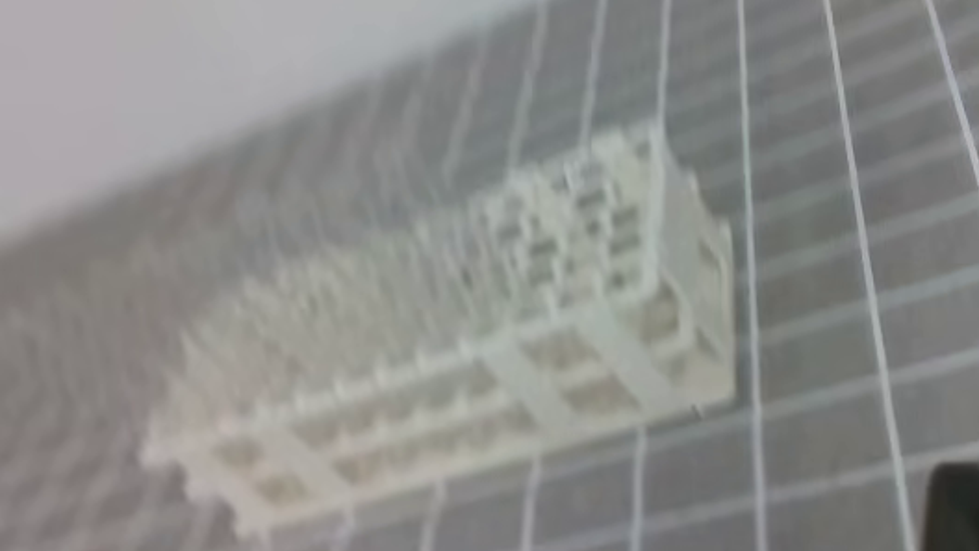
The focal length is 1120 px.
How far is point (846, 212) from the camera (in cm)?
46.6
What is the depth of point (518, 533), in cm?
43.4
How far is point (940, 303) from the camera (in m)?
0.407
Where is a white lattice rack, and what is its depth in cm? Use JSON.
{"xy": [540, 316], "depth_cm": 41.0}
